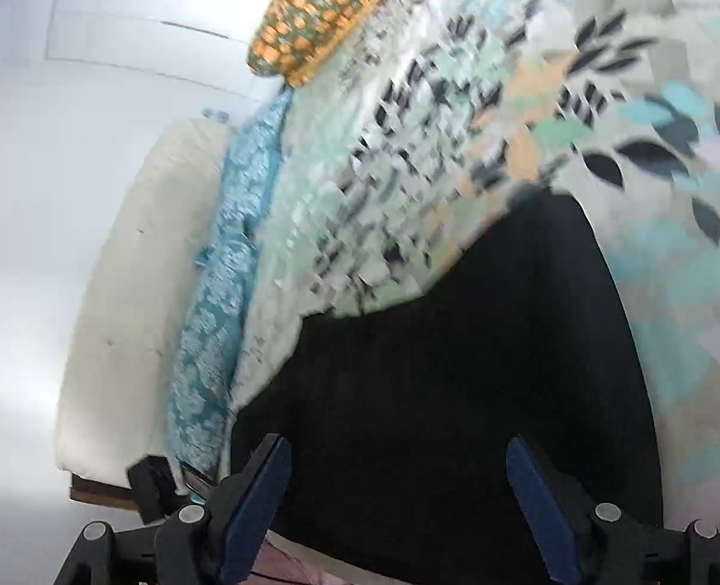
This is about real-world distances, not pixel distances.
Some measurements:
### Judging from the image, how far is the point at (444, 511) from the point at (358, 370)?
14.2 cm

### Is there a leaf-print sheet in this image? Yes or no?
yes

